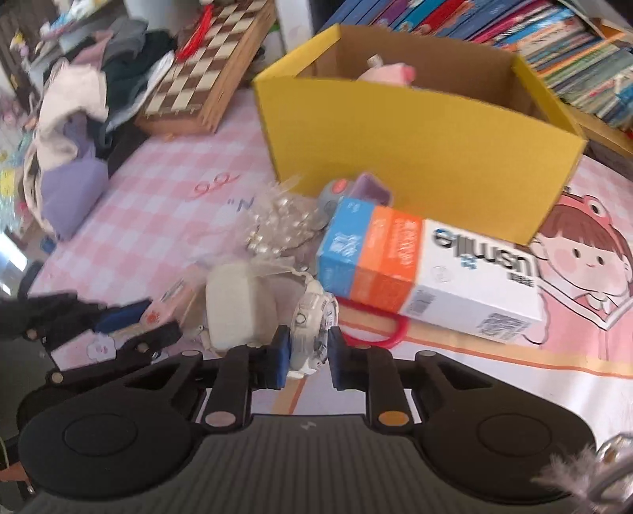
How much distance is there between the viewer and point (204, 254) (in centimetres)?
25.0

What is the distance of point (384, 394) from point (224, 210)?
248 mm

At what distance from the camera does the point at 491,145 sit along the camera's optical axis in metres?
0.15

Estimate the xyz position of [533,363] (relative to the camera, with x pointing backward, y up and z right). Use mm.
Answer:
(-157, -73, 165)

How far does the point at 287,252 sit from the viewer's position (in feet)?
0.71

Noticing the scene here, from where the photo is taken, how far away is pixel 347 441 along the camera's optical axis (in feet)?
0.17

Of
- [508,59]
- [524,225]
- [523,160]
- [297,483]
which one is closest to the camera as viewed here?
[297,483]

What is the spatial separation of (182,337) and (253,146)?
23.7cm

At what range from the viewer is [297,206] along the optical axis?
0.25 m

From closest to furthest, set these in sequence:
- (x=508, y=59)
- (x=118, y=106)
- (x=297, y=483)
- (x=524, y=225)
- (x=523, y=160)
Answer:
1. (x=297, y=483)
2. (x=523, y=160)
3. (x=524, y=225)
4. (x=508, y=59)
5. (x=118, y=106)

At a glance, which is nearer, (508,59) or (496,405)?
(496,405)

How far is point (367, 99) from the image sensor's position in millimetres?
165

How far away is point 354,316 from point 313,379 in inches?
2.02

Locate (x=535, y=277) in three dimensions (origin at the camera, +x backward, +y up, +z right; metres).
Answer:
(-0.153, -0.009, 0.152)

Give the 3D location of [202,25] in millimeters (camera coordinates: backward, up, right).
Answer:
(-351, 398, -173)

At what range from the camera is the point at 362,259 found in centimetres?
16.1

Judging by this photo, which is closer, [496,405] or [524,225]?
[496,405]

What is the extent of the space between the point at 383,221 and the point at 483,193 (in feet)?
0.29

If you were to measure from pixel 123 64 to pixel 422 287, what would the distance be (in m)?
0.56

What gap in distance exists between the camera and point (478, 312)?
151mm

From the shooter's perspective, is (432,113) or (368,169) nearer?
(432,113)

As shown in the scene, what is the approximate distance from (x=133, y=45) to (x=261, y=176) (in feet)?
1.30

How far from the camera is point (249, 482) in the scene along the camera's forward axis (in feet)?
0.13
